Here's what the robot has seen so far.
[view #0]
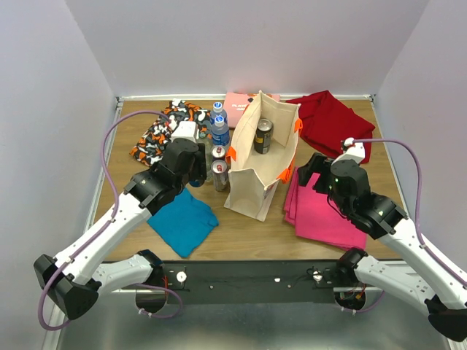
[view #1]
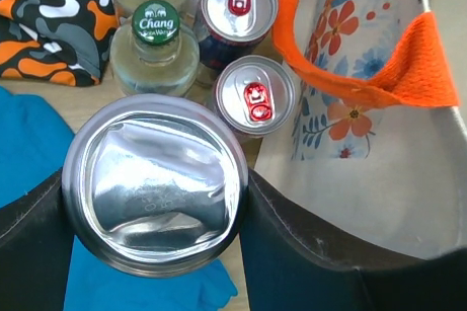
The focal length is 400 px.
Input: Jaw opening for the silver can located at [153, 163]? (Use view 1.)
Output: Approximately 55 millimetres.
